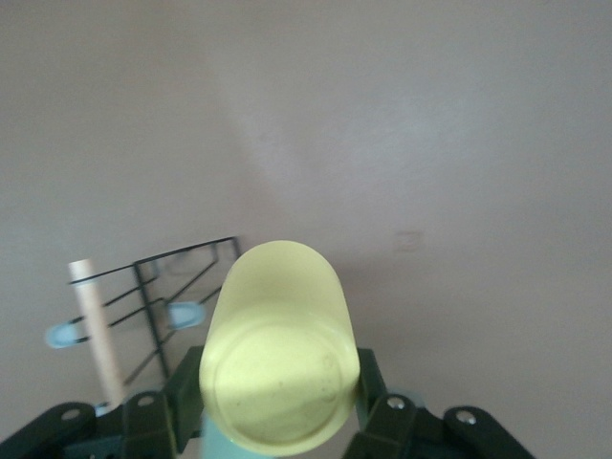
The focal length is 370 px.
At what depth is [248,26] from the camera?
0.415 m

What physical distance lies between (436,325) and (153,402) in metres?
0.360

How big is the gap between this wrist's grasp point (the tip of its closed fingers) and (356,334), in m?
0.276

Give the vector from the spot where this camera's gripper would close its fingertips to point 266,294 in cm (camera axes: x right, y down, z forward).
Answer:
(-0.5, -3.6, -2.7)

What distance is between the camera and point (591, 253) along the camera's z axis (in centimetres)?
38.6

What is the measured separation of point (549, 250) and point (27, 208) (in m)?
0.622

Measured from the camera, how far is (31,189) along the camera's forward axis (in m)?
0.464

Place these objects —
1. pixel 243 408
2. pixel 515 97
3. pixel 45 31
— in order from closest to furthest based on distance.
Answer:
1. pixel 243 408
2. pixel 515 97
3. pixel 45 31

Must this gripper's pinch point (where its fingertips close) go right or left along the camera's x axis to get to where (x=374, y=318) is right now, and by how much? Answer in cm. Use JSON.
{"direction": "right", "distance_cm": 8.6}

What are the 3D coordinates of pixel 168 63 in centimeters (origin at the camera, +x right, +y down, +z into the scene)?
(-16.3, -19.6, 43.0)

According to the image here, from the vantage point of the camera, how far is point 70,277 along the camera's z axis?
46.7 cm

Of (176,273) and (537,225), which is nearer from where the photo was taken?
(537,225)

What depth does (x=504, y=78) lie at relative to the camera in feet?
1.260

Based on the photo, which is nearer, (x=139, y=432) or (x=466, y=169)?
(x=139, y=432)

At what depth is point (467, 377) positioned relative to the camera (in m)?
0.412

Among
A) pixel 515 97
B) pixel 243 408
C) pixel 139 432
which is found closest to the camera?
pixel 139 432

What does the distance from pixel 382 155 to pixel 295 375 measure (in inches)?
12.70

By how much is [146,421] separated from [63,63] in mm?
497

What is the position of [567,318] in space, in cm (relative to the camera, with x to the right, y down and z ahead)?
(27.8, 9.5, 39.4)

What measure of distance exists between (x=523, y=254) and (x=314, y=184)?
0.785 ft

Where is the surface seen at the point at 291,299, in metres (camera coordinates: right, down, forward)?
(-0.006, 0.025, 0.133)

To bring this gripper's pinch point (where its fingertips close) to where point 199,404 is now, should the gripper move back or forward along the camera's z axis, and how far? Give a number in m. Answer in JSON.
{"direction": "back", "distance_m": 0.024}

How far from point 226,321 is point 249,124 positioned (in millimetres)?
333

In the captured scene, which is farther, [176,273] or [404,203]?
[176,273]

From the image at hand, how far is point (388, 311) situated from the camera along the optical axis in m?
0.418

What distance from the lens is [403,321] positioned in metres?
0.417

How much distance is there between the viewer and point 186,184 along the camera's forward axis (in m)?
0.438
